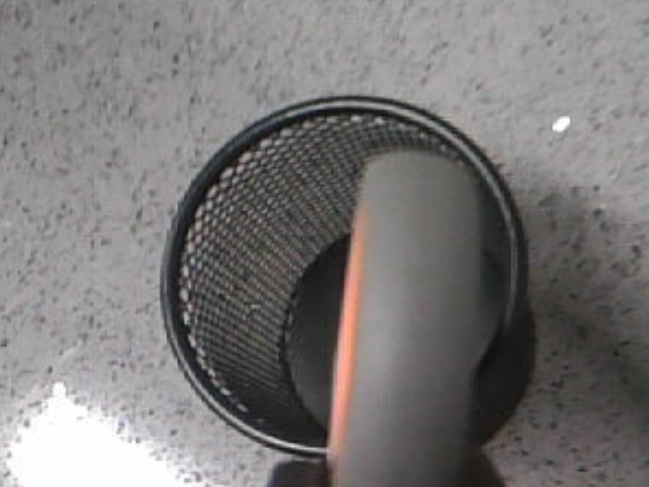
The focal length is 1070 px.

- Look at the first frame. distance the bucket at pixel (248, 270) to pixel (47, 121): 12.7cm.
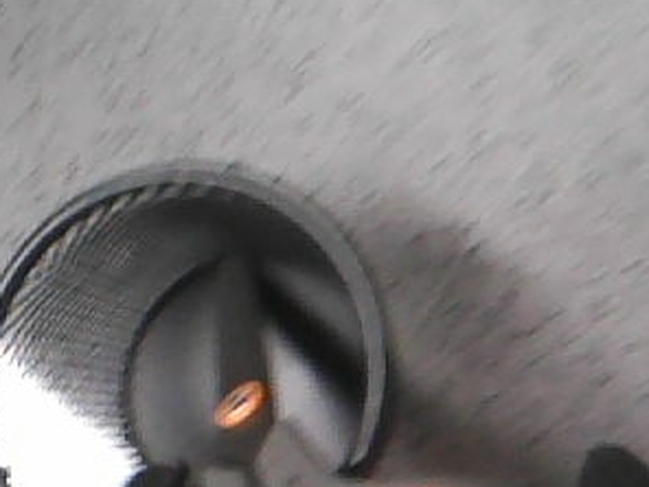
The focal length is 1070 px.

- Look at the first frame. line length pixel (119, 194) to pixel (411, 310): 30.2cm.
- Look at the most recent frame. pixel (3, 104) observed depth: 34.7cm.
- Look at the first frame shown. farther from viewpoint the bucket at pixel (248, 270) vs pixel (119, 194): Pixel (119, 194).
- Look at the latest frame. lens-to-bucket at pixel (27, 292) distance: 24.2cm.
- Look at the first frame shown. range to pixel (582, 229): 33.7cm.
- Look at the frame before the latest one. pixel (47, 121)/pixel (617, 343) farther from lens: Pixel (47, 121).
